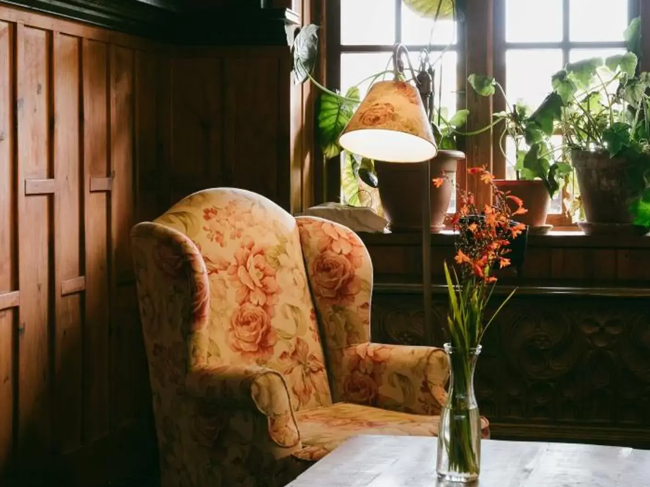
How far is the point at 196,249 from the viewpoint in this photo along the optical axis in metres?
3.44

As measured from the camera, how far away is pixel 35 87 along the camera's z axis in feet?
13.1

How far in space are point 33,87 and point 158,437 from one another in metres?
1.19

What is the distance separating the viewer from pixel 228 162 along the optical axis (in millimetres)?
4891

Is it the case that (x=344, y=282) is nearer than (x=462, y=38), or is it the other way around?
(x=344, y=282)

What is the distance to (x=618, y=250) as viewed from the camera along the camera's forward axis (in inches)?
180

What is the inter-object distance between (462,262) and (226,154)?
2394mm

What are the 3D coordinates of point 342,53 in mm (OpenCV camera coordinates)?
(70, -753, 5137)

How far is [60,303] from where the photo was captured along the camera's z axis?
13.8ft

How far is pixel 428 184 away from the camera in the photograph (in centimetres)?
409

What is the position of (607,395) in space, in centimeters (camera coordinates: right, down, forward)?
(97, 52, 433)

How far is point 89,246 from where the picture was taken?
438 centimetres

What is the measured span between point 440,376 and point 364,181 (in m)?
1.51

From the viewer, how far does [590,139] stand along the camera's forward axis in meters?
4.64

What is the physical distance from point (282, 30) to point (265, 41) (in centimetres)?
8

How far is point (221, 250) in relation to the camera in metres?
3.64

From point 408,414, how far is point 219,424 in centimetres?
58

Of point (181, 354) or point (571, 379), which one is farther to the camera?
point (571, 379)

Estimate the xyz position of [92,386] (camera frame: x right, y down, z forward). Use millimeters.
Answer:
(-792, 488, 4408)

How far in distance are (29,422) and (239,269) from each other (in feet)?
2.91
